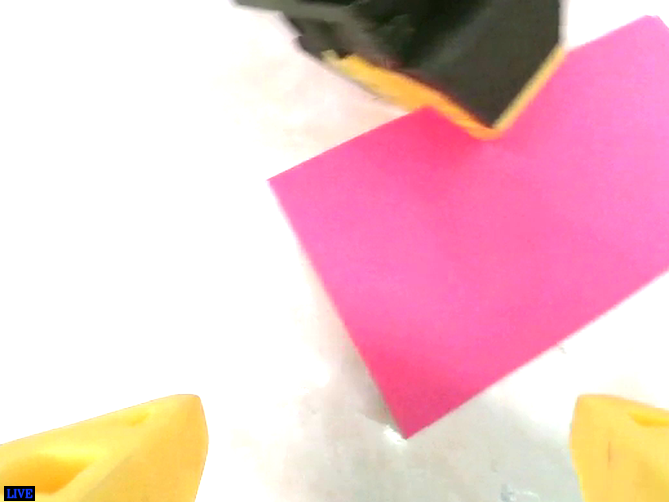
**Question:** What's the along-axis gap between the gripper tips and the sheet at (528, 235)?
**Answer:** 10.0 centimetres.

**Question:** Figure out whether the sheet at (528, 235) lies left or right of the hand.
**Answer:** Right.

